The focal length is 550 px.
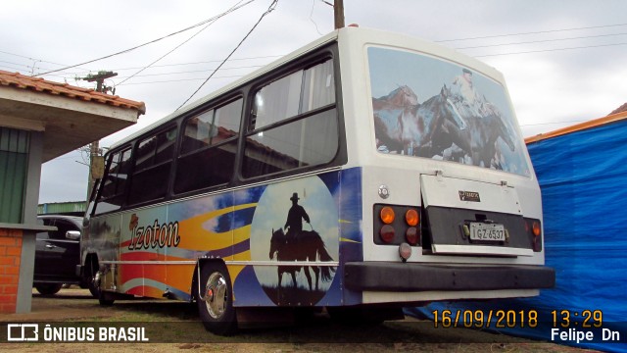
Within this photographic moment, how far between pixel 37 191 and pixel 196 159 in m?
3.03

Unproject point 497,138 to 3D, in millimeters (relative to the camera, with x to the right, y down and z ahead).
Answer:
(1743, -358, 5266)

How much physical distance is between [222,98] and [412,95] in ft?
7.43

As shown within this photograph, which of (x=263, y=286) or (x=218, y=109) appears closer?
(x=263, y=286)

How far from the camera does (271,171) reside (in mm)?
5043

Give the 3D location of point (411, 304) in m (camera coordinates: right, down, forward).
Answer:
(0.82, 1.07, 4.64)

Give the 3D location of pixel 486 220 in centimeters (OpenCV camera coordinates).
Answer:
(145, 37, 466)

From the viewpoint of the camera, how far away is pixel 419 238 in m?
4.25

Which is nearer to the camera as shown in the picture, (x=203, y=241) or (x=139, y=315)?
(x=203, y=241)

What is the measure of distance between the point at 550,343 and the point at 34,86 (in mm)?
6600

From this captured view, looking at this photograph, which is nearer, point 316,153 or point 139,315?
point 316,153

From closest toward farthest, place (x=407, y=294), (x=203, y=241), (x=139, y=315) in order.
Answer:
(x=407, y=294), (x=203, y=241), (x=139, y=315)

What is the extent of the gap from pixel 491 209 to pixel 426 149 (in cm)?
79

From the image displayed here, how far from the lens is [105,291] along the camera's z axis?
9023 millimetres

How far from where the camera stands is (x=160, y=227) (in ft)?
23.1

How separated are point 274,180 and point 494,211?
6.31 feet

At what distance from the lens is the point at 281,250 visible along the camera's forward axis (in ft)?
15.5

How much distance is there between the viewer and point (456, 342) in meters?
5.48

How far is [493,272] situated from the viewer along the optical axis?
4.47 meters

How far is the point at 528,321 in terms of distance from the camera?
5.83 m

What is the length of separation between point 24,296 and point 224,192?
3.83m

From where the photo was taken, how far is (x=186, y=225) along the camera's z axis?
6402 millimetres

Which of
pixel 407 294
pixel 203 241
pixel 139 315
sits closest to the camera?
pixel 407 294
